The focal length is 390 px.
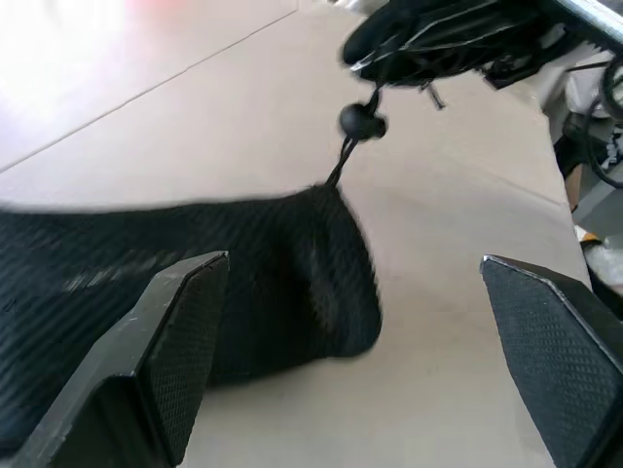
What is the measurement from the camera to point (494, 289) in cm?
9.8

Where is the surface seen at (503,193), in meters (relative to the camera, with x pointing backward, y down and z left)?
(-0.333, -0.037, -0.167)

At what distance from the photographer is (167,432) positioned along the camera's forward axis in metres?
0.064

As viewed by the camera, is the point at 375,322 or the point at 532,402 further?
the point at 375,322

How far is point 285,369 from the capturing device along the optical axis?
0.551ft

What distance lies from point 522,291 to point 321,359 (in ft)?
0.362

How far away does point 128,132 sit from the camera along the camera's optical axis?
0.888ft

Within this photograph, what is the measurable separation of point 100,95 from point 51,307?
21.8 centimetres

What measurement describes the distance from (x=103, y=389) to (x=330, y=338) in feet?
0.417

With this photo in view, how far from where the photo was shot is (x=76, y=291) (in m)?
0.140

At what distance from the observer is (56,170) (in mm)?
230

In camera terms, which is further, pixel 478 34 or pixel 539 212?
pixel 539 212

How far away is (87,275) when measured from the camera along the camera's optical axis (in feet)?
0.473

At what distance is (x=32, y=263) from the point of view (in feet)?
0.467

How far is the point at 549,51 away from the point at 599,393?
0.466 feet

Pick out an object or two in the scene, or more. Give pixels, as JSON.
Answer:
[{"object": "round stopper bead", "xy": [361, 120]}]

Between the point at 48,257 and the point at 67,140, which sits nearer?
the point at 48,257

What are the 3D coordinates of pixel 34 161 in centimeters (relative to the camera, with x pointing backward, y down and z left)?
(-23.1, -4.5, 16.8)
